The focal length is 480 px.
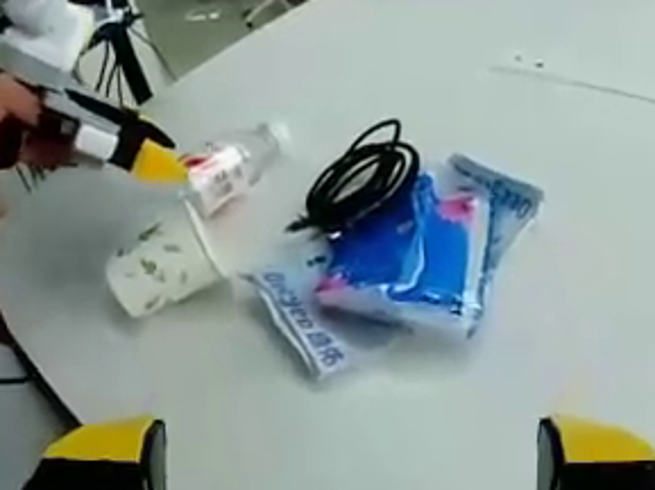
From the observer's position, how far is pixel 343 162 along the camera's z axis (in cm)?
42.1

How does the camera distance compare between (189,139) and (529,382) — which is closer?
(529,382)

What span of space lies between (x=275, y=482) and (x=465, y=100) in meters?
0.423

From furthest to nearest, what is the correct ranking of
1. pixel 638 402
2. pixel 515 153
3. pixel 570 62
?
pixel 570 62 → pixel 515 153 → pixel 638 402

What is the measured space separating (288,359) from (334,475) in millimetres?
87

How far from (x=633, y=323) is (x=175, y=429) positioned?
1.009 feet

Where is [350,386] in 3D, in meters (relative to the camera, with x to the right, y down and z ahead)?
(0.014, 0.088, 0.288)

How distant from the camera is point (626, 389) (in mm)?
240

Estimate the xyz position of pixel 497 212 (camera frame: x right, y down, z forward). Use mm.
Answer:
(126, -23, 340)

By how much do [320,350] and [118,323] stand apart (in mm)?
177

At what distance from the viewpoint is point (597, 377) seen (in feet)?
0.824

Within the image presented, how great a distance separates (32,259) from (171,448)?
0.971 feet

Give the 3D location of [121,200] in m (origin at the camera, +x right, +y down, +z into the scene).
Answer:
(-0.224, -0.045, 0.485)

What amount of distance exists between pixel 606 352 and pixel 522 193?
13.4cm

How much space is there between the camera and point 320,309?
321 millimetres

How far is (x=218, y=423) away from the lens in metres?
0.285

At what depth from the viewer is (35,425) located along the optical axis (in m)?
0.296

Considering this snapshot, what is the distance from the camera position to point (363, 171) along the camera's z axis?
1.421ft

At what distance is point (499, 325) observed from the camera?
0.968ft

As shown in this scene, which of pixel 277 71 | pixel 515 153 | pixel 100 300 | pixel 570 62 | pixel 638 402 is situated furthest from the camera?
pixel 277 71

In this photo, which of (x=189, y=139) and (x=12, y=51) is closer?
(x=12, y=51)

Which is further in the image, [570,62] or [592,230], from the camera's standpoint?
[570,62]

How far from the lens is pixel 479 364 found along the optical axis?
28.0 centimetres
